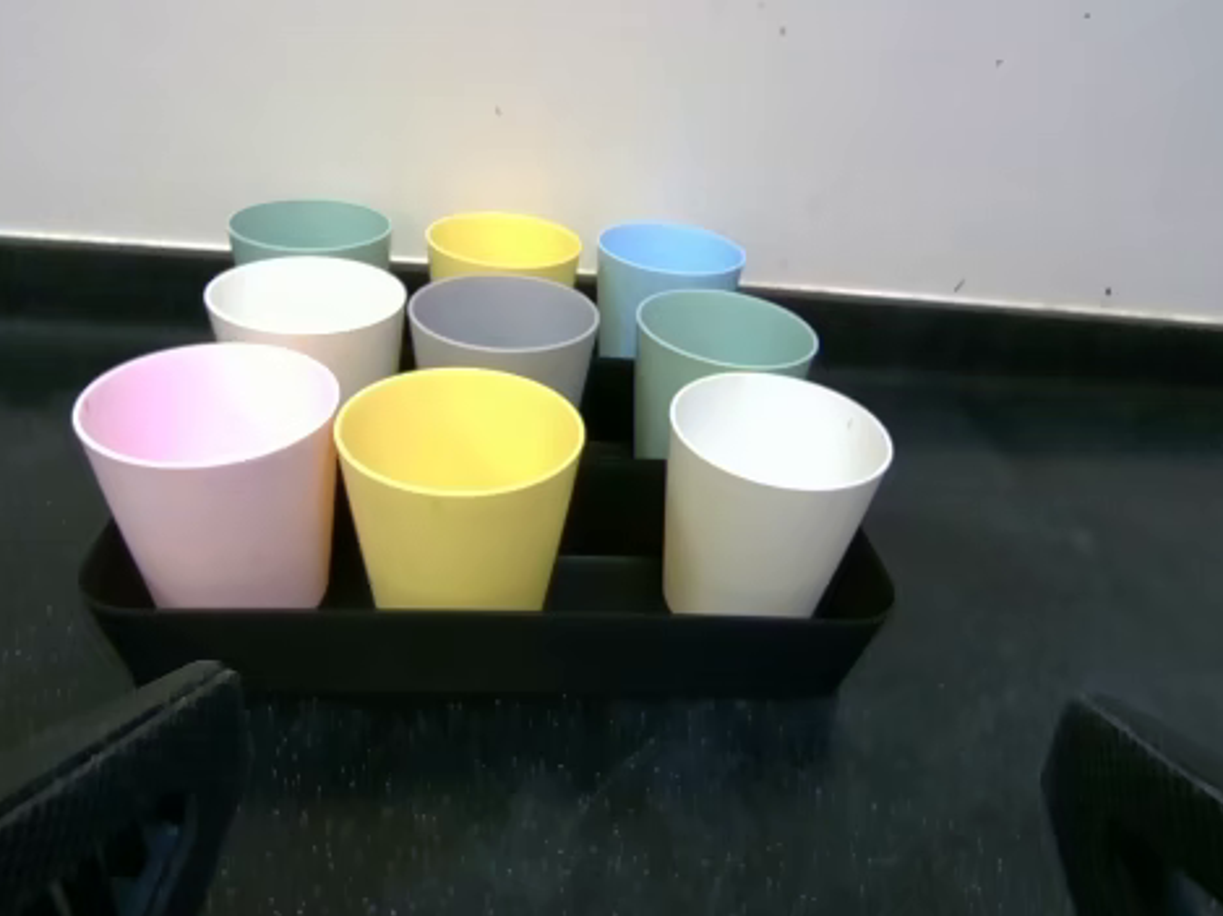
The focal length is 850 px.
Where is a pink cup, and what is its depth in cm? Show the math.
Pixel: (199, 418)
Opposite edges: (207, 345), (207, 606)
Apparent size = 606 - 345 = 261 px
True size ≈ 9.2 cm
Depth = focal length × true size / apparent size = 850 × 9.2 / 261 = 30.0 cm
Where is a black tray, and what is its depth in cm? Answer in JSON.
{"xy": [606, 643], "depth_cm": 28.2}
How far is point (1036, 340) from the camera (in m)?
0.55
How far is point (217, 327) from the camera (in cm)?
33.5
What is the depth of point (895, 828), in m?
0.27
